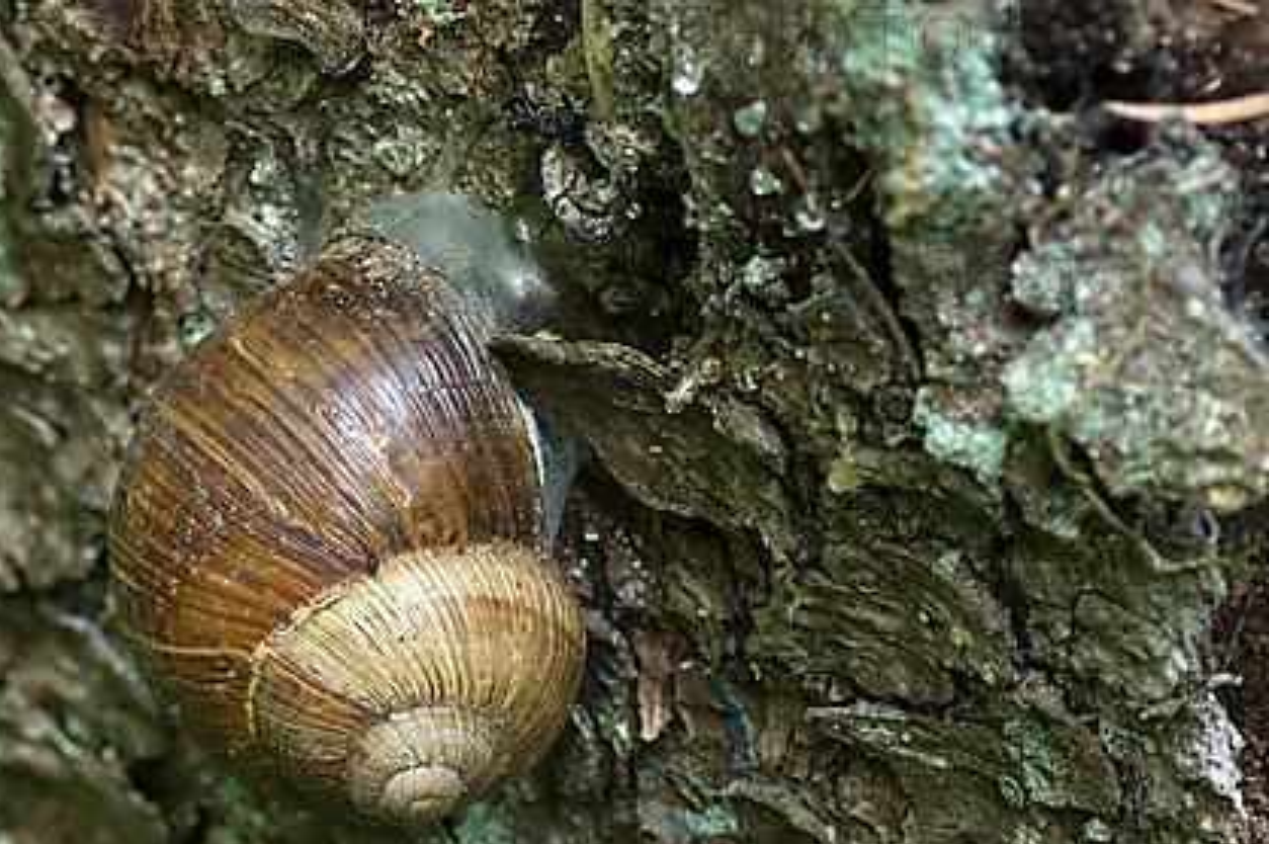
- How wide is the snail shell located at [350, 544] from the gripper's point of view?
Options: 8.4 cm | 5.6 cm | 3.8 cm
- 3.8 cm
